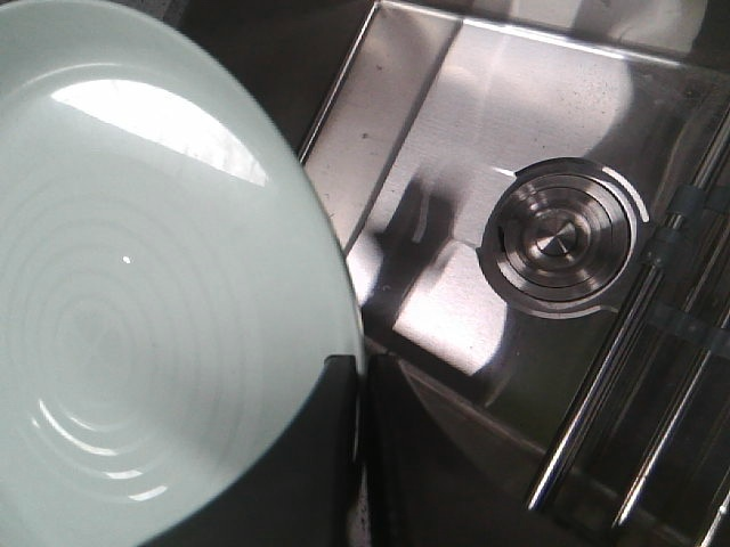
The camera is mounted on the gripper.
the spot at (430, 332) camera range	495 mm.
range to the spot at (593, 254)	443 mm.
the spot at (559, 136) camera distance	474 mm.
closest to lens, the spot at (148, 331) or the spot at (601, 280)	The spot at (148, 331).
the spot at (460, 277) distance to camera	492 mm.
